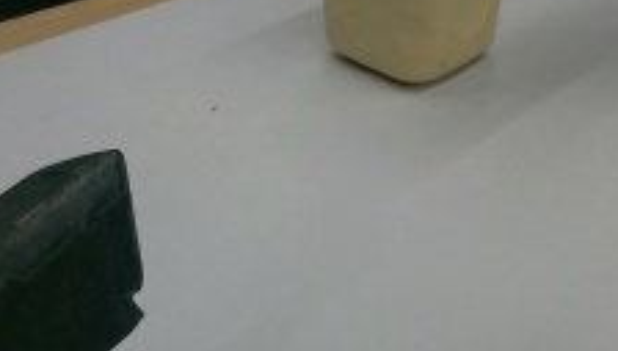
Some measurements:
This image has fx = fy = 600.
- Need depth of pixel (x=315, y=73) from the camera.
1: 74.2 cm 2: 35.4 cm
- 2
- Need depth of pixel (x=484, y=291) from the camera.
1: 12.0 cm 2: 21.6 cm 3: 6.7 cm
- 2
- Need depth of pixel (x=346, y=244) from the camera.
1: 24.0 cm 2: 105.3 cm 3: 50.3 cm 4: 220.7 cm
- 1
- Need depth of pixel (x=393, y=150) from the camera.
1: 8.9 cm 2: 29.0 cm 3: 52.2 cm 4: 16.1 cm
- 2
